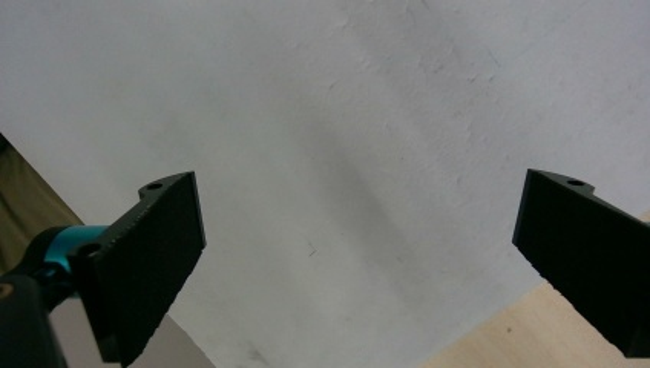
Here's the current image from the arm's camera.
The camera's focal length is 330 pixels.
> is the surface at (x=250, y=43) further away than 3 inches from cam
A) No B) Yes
B
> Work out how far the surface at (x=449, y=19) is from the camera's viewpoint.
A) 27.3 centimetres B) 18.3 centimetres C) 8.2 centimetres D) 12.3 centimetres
B
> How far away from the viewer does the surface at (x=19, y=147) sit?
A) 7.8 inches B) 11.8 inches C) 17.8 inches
A
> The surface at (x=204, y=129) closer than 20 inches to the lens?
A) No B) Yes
B
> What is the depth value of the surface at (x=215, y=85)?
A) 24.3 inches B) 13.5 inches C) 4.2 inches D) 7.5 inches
D
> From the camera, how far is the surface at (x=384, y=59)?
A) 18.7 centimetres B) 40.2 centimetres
A
